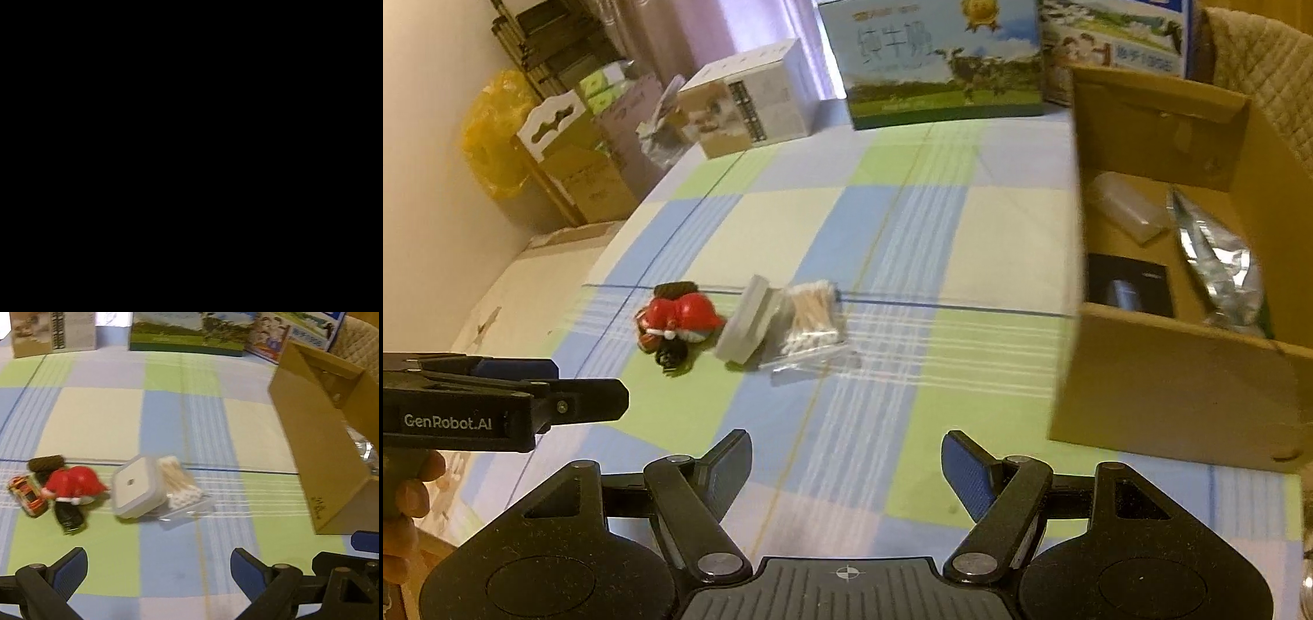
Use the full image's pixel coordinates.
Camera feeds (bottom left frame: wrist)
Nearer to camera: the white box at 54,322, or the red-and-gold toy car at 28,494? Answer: red-and-gold toy car
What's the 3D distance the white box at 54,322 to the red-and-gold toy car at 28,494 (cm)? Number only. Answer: 36.8
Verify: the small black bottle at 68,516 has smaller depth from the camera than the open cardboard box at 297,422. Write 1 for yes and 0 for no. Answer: 1
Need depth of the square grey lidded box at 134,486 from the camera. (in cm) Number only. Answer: 29.7
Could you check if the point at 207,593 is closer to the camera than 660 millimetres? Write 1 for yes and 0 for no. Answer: 1
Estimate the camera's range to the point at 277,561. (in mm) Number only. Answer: 319
